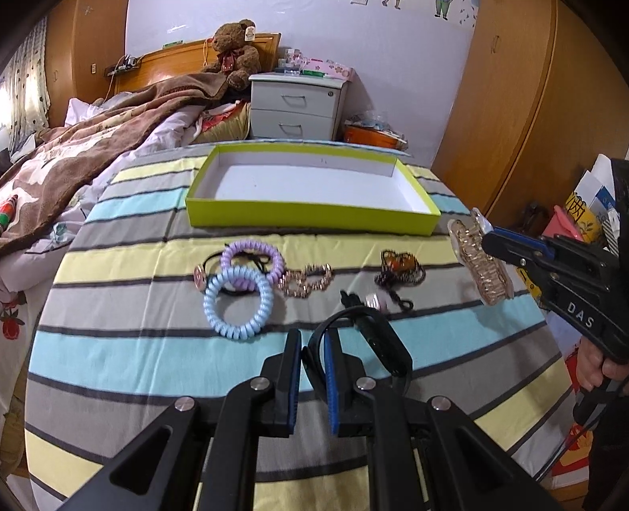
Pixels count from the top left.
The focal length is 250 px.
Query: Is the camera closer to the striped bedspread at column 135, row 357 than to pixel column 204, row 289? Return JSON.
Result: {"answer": true}
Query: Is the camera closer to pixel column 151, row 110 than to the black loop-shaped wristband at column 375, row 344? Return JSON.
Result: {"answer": false}
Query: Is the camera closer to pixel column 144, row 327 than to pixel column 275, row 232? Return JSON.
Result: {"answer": true}
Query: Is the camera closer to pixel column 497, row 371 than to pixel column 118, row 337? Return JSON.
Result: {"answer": false}
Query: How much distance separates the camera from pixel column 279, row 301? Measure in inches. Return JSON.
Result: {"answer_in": 7.5}
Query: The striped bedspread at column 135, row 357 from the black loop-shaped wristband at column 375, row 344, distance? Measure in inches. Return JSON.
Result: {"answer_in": 6.6}
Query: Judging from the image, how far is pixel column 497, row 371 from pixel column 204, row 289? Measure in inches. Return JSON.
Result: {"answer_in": 10.7}
